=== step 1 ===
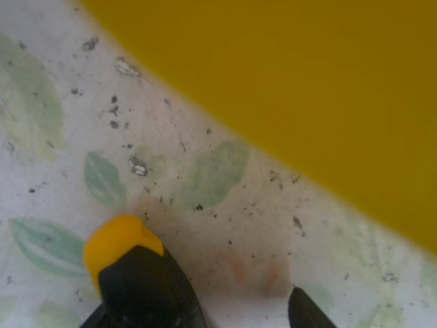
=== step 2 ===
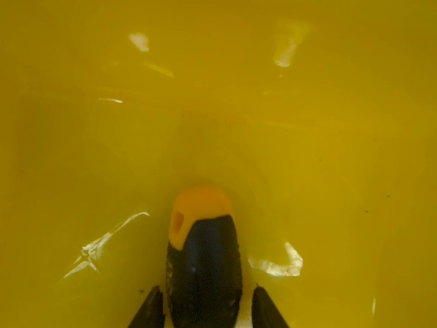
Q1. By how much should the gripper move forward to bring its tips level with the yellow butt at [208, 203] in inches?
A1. The forward distance from the fingertips along the gripper's pointing direction to the yellow butt at [208, 203] is 0.2 inches.

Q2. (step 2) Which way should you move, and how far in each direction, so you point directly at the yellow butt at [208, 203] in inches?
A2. To point right at the yellow butt at [208, 203], I need to shift 0.0 inches right and 1.7 inches up.

